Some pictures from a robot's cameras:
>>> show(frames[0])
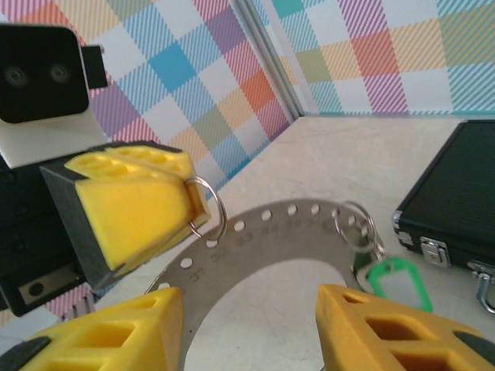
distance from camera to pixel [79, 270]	158 millimeters.
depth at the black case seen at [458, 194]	349 millimeters.
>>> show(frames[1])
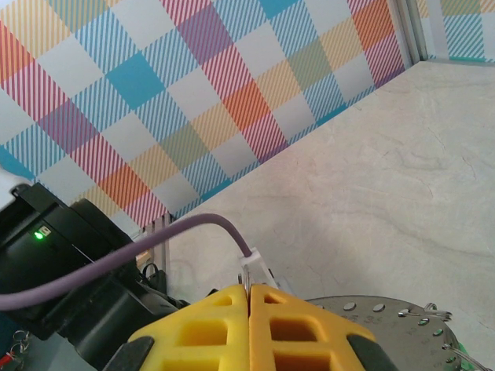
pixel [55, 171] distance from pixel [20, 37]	270 millimeters.
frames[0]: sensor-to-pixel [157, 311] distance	75 millimeters.
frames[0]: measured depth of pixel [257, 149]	901 millimeters.
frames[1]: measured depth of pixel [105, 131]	666 millimeters.
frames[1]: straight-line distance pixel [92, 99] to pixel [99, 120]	45 millimeters.
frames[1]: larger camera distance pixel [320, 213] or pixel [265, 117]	Pixel [265, 117].
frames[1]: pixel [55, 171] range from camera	676 millimeters.
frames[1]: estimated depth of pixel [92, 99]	634 millimeters.
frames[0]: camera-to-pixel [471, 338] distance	62 millimeters.
